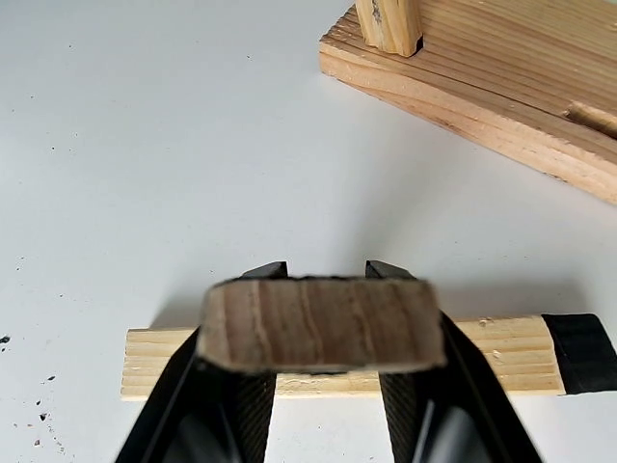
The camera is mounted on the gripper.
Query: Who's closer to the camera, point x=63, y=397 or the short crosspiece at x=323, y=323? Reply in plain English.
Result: I'd say the short crosspiece at x=323, y=323.
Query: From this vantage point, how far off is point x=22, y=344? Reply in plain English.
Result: Maybe 6.6 inches.
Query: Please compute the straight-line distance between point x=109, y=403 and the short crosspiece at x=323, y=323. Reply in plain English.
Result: It comes to 6.3 inches.
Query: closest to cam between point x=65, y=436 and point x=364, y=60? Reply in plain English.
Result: It's point x=65, y=436.
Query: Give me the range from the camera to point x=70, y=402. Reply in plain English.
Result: Estimated at 6.1 inches.
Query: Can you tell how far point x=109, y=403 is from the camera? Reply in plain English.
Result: The camera is 6.0 inches from point x=109, y=403.
